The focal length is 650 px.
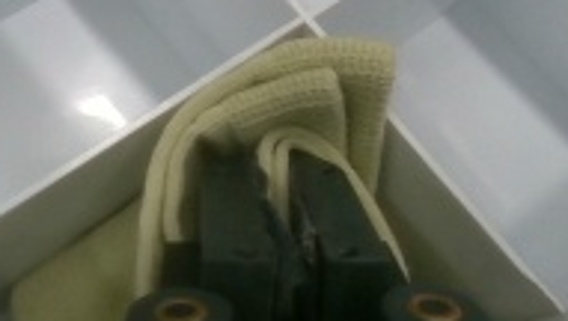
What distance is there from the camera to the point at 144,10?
15.6cm

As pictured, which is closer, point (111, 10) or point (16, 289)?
point (16, 289)

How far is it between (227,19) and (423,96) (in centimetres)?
6.5

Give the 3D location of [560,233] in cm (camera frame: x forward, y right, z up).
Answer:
(16.6, 6.7, -1.8)

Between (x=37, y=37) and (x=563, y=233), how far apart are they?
137 mm

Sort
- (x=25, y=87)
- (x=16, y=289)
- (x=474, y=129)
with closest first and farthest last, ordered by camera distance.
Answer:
1. (x=16, y=289)
2. (x=25, y=87)
3. (x=474, y=129)

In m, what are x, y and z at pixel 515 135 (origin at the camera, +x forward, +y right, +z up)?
(0.173, 0.058, 0.006)

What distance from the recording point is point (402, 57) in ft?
0.568

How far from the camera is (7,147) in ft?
0.465

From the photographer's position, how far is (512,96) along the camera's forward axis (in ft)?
0.580

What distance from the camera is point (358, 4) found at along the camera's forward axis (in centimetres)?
12.1

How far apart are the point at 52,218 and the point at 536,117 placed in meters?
0.128

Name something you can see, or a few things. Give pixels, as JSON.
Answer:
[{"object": "folded pale yellow cloth", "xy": [292, 123]}]

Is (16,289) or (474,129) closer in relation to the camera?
(16,289)

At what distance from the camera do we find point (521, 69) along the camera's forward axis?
0.581ft

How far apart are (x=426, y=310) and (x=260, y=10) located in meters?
0.066

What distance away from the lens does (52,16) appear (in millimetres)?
154

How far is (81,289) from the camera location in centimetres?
10.8
